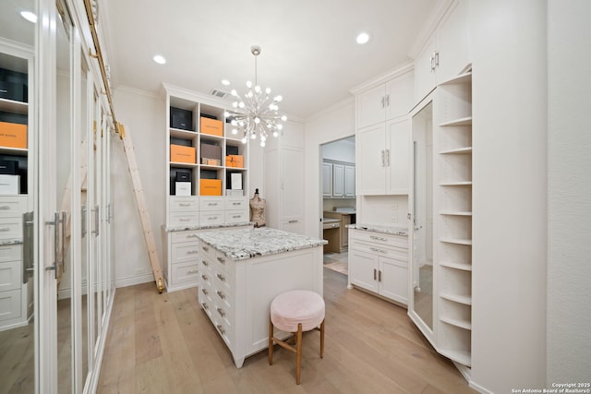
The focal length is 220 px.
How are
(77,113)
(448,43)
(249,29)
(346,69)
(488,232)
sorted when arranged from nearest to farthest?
1. (77,113)
2. (488,232)
3. (448,43)
4. (249,29)
5. (346,69)

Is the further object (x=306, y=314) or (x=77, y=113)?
(x=306, y=314)

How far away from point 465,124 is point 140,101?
4.18m

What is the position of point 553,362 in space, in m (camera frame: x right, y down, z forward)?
(1.32, 0.85, 1.11)

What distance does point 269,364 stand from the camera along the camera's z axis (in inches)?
67.6

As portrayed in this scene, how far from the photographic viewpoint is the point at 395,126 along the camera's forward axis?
2857mm

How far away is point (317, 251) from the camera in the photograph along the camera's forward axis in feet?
6.79

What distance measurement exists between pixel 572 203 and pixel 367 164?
2191 mm

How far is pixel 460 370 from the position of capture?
1.65 meters

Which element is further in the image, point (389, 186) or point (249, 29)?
point (389, 186)

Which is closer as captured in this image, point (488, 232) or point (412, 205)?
point (488, 232)

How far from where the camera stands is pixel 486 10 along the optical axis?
1456 millimetres

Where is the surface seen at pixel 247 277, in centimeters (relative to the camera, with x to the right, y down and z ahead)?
(-38, 62, 168)

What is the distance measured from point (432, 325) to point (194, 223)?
10.3 ft

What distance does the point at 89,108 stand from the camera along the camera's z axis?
4.68 feet

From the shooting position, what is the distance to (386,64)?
106 inches

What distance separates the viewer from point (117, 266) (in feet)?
10.3

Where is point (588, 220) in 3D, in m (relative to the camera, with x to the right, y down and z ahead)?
(1.35, 0.11, 0.99)

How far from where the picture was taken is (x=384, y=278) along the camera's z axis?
9.19ft

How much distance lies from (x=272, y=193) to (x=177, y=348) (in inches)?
115

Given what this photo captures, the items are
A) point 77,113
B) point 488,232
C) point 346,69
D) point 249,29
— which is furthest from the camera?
point 346,69

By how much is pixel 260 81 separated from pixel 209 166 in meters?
1.49

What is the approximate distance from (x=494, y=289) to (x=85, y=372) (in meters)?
2.62
